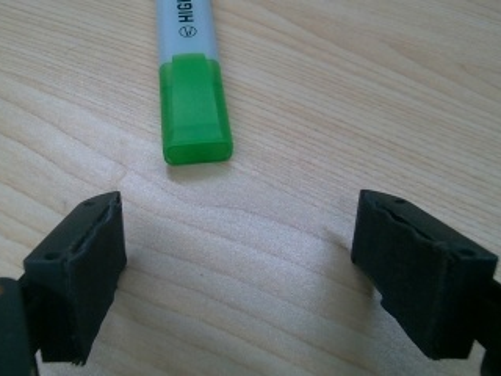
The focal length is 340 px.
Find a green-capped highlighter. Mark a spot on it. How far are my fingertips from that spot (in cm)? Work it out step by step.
Where the fingertips would meet: at (236, 207), depth: about 11.2 cm
Green-capped highlighter: at (196, 138), depth: about 11.4 cm
Ahead = object depth - fingertip depth = 11.4 - 11.2 = 0.2 cm
Right of the fingertips: about -1.3 cm
Down from the fingertips: about -2.3 cm
Distance = sqrt(ahead^2 + right^2 + down^2) = sqrt(0.2^2 + (-1.3)^2 + (-2.3)^2) = 2.6 cm
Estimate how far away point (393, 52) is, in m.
0.16
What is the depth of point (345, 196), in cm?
12.0
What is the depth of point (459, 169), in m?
0.12
